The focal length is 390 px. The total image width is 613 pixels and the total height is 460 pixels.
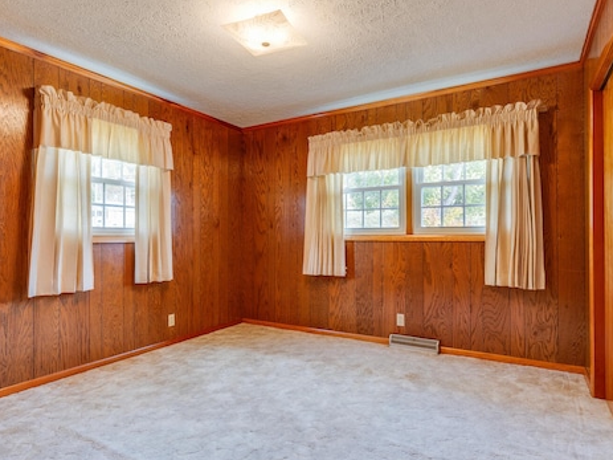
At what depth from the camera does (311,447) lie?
197 centimetres

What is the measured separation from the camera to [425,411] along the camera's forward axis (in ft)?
7.81

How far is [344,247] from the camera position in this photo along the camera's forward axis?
408cm

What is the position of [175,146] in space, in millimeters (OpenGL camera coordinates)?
(-1330, 843, -3943)

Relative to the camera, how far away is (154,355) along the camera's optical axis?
344 cm

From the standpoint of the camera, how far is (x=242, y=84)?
3.49 meters

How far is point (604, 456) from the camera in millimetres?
1905

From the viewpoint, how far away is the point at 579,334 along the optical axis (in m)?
3.09

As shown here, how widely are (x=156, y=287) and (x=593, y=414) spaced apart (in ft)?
11.4

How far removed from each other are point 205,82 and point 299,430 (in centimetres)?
285

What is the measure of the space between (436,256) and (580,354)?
130cm

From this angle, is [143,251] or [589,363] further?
[143,251]

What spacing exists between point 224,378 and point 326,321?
5.17ft

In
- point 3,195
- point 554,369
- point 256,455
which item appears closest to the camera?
point 256,455

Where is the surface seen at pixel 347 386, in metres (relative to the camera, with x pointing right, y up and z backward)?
(0.29, -1.10, -2.76)

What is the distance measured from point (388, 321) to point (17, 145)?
3.39 m

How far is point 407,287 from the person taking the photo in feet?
12.4

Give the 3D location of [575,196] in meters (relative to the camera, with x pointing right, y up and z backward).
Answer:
(2.08, 0.26, -3.12)

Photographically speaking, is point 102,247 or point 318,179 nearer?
point 102,247

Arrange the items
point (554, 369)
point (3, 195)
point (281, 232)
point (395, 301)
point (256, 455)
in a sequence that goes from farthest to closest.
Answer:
point (281, 232) > point (395, 301) > point (554, 369) > point (3, 195) > point (256, 455)

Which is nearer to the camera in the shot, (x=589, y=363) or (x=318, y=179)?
(x=589, y=363)

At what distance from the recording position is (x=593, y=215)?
259cm

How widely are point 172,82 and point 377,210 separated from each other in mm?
2259
